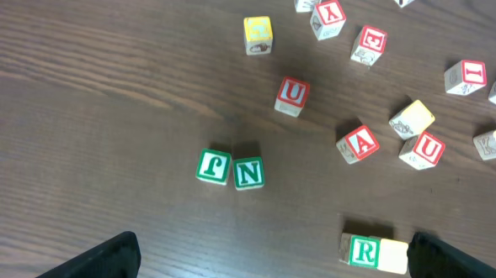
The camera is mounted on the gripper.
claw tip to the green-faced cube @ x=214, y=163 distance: 18.8 centimetres
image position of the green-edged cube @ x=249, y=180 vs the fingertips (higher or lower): higher
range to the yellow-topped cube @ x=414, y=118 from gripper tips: 27.2 centimetres
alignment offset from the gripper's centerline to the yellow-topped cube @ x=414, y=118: 16.0 centimetres to the right, then 2.9 centimetres down
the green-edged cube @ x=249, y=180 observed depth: 27.3 centimetres
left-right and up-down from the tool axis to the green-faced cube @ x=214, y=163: 5.6 centimetres to the left, then 5.9 centimetres down
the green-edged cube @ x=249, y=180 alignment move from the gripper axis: 2.1 centimetres to the left, then 7.4 centimetres down
